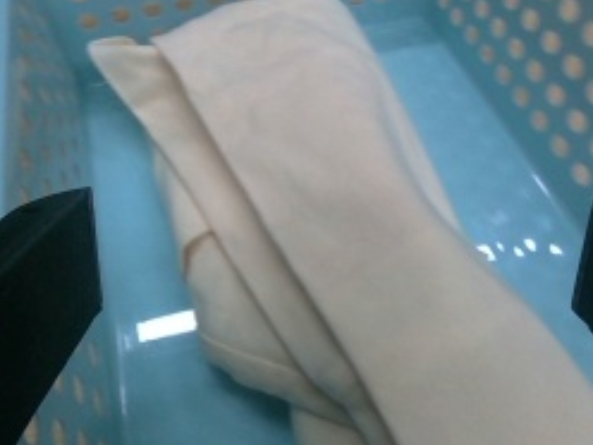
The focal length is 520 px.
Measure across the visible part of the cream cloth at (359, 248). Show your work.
Physical size ≈ 10.6 cm
Endpoints: (207, 350), (442, 194)
Apparent size = √((442 - 207)² + (350 - 194)²) = 282 px
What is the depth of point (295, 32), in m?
0.226
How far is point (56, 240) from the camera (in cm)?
7.9
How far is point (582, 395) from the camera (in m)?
0.144
